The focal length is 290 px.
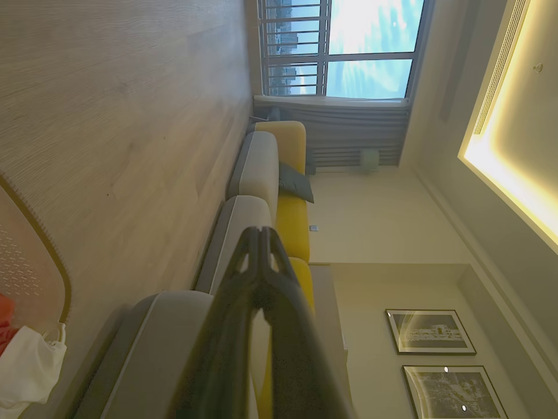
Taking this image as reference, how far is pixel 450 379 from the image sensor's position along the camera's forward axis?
2181 mm

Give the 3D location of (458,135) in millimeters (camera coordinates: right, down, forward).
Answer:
(2274, -944, 3633)

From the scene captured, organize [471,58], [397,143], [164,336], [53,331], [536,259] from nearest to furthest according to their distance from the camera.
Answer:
[53,331] < [164,336] < [536,259] < [471,58] < [397,143]

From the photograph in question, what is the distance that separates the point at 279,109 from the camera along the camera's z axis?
12.303 feet

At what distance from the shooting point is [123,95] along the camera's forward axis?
0.818m

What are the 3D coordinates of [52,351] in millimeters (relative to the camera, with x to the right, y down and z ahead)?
(-315, 198, 374)

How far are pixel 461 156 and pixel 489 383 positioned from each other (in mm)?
2466

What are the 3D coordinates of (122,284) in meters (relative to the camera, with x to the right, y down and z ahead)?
(-0.466, 0.225, 0.827)

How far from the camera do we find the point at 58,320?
1.347 feet

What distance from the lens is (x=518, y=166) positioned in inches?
116.25

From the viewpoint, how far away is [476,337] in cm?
245.9

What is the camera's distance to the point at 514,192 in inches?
113.42

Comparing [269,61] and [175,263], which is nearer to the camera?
[175,263]

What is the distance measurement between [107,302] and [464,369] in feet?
8.560

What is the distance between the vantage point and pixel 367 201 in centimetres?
360.6

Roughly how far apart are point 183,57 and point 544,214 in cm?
329.4

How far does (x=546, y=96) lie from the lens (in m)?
2.645

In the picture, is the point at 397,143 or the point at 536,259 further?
the point at 397,143

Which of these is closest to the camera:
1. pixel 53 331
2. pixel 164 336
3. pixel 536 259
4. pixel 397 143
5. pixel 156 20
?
pixel 53 331

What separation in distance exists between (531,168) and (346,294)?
7.245 feet

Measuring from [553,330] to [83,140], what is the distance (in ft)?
10.737

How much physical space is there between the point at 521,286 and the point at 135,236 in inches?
125.86

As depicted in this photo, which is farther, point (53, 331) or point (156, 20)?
point (156, 20)
